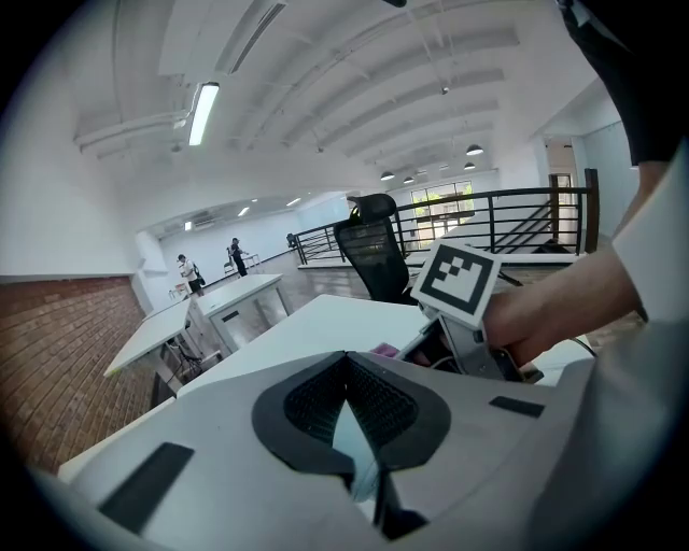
Could you estimate how far the surface at column 258, row 139 is from the camera in centimeters? 280.1 centimetres
The surface at column 401, row 292 — depth in centimeters? 104.3 centimetres
Where along the depth axis is the surface at column 443, row 286, counting from the camera in centimeters? 12.8 centimetres
Straight-line distance, the surface at column 443, row 286 to the surface at column 401, row 292 in centimeters? 96.8 centimetres
